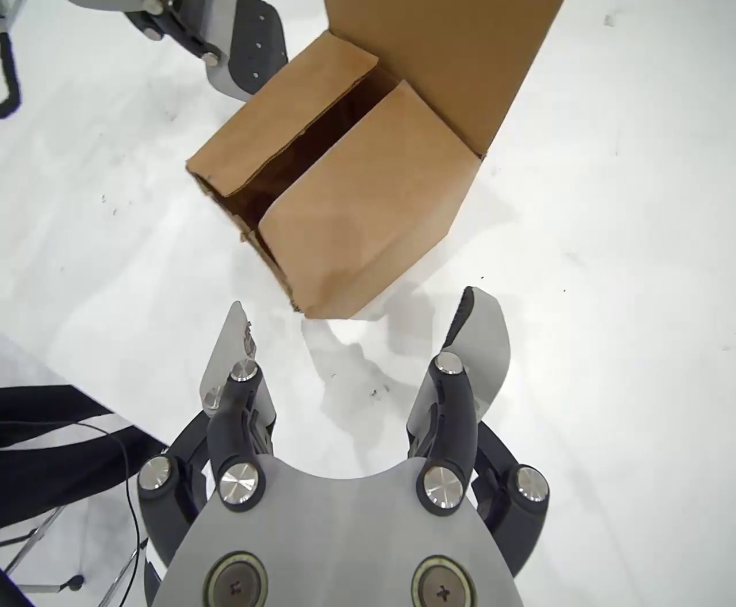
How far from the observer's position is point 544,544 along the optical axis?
0.455ft

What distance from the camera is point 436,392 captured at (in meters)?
0.074

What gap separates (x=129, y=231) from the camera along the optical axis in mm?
229

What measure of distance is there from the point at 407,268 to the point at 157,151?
23.4cm

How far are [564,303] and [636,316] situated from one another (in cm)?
3.9

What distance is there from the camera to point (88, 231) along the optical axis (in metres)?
0.240

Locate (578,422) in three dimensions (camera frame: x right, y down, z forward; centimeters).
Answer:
(12.5, 6.9, 14.2)

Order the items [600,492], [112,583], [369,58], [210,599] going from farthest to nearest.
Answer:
[112,583]
[600,492]
[369,58]
[210,599]

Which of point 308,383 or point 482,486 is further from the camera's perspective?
point 308,383

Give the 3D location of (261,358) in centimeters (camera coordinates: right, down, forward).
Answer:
(-6.2, 4.3, 19.0)

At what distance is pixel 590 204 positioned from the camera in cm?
15.0

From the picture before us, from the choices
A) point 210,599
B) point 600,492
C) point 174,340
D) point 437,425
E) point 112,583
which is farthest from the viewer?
point 112,583

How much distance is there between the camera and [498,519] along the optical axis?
0.060 metres

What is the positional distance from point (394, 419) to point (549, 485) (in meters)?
0.092

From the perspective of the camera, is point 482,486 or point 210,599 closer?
point 210,599

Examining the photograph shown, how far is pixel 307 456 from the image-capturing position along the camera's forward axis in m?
0.176

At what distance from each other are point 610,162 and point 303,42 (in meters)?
0.233

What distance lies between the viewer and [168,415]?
0.203m

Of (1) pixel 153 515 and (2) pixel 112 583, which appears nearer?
(1) pixel 153 515

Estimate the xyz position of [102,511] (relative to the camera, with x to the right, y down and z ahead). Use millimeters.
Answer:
(-991, 858, 1030)

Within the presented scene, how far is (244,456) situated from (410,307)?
4.99 inches

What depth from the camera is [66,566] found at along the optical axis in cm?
102.0
